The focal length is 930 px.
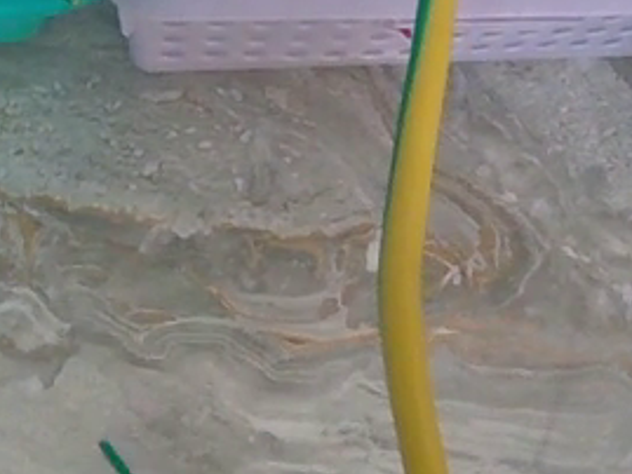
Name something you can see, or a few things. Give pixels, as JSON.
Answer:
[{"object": "yellow-green cable", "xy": [412, 292]}]

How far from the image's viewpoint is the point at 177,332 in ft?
1.14

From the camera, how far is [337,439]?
34.7 cm

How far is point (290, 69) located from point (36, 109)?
0.315ft

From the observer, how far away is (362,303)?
35.9 cm

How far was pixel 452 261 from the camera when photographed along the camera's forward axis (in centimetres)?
36.8

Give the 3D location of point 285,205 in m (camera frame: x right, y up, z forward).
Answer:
(-0.011, 0.012, 0.363)

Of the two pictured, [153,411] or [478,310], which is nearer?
[153,411]

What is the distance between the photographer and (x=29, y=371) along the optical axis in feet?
1.10

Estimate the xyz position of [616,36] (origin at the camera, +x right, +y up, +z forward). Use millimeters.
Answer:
(122, 82, 364)

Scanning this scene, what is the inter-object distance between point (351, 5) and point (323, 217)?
0.10 meters

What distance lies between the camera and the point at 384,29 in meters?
0.32

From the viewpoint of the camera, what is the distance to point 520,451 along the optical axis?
14.03 inches

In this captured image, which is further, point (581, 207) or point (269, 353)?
point (581, 207)

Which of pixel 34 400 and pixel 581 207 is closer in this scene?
pixel 34 400

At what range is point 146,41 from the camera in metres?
0.33

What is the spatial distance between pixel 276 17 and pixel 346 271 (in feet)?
0.36

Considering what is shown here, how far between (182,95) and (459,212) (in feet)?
0.39
